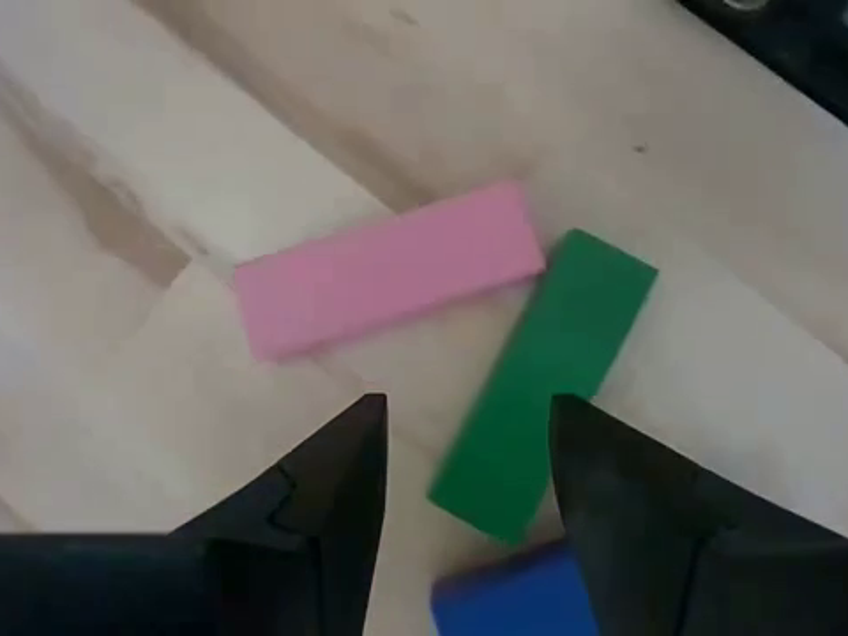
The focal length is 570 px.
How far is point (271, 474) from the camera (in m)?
0.072
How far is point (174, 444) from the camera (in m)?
0.151
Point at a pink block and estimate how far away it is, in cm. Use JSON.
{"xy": [382, 267], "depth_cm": 14.0}
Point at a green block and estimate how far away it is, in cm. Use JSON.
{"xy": [548, 382], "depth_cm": 13.7}
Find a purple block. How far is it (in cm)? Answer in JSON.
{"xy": [507, 598], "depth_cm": 13.3}
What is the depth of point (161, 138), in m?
0.158
